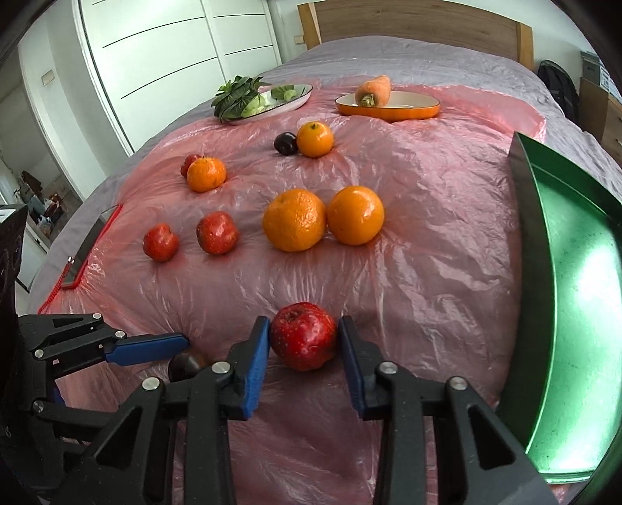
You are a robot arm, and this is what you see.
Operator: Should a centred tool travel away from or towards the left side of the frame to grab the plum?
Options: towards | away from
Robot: towards
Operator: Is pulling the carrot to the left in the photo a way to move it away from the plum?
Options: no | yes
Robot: no
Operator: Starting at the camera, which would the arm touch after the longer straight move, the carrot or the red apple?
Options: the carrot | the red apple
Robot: the carrot
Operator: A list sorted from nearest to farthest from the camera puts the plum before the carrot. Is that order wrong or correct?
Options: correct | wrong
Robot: correct
